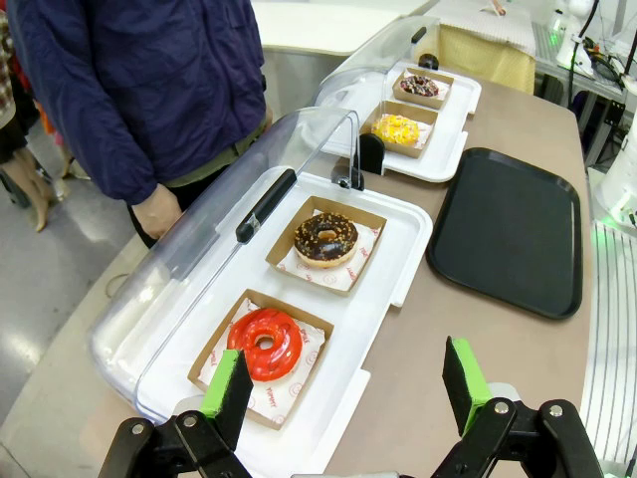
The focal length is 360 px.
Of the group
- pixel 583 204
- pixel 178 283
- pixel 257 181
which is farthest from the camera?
pixel 583 204

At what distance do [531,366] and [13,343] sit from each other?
2185mm

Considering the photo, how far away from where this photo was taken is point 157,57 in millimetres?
491

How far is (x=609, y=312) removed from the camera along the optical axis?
544 millimetres

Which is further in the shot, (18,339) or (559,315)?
(18,339)

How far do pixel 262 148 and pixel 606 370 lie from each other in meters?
0.679

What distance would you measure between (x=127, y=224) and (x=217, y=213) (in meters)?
1.777

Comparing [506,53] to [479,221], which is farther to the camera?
[506,53]

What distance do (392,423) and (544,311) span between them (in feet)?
0.906

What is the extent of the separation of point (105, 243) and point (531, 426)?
2091mm

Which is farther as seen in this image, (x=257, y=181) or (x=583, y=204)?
(x=583, y=204)

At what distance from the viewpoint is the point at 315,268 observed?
1.680 ft

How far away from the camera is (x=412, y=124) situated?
68.8 cm

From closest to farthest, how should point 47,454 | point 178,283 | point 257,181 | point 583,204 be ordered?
point 178,283
point 257,181
point 583,204
point 47,454

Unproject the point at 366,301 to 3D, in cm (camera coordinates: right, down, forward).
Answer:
(6.5, 7.6, 47.7)

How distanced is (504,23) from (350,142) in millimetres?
1772

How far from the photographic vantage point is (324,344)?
42.6cm

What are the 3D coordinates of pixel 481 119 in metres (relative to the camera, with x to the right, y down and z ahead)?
(0.385, -0.294, 0.760)

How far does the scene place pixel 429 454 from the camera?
352mm

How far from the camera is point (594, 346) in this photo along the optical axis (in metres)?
0.504

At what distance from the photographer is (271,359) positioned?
1.299 feet

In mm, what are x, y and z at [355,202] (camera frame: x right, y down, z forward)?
(61, -67, 580)

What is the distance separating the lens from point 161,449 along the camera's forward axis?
9.3cm
